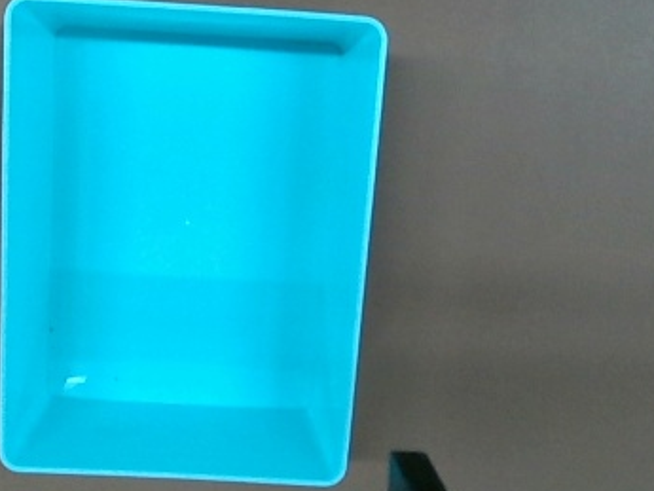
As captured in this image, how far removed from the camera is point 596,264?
1.987 feet

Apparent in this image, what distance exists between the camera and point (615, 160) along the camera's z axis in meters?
0.591

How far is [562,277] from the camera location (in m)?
0.604

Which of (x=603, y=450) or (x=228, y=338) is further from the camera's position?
(x=603, y=450)

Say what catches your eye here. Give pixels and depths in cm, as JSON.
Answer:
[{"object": "turquoise bin", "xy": [184, 241], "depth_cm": 55.3}]

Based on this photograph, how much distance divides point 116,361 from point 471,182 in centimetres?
30.7

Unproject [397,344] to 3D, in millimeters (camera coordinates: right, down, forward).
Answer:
(53, 77, 595)

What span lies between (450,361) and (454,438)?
66 millimetres

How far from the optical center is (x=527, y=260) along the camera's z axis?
597 mm

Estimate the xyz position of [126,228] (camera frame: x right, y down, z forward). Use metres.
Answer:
(-0.153, -0.013, 0.544)

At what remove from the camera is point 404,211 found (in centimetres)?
57.5

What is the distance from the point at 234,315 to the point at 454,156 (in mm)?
208

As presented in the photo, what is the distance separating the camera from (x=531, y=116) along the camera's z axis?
0.575m

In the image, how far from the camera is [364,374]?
59.6 cm

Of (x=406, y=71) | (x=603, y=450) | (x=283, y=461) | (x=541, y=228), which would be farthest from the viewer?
(x=603, y=450)

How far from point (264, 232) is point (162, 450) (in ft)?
0.574

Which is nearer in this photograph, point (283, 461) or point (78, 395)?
point (283, 461)

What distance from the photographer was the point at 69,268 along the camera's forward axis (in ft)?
1.782
